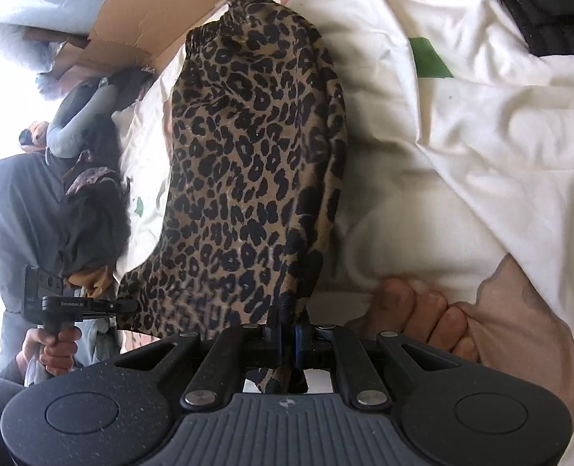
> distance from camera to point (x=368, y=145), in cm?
It's about 17.7 centimeters away.
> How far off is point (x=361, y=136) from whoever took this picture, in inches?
I'd estimate 7.1 inches.
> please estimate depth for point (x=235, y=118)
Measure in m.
Point (x=235, y=118) sits about 0.275 meters away.
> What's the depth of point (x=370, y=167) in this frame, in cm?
It's roughly 17.6 centimeters from the lens.
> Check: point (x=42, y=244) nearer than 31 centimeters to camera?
nope
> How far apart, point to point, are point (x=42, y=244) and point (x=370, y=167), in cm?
Looks like 92.2 centimeters.
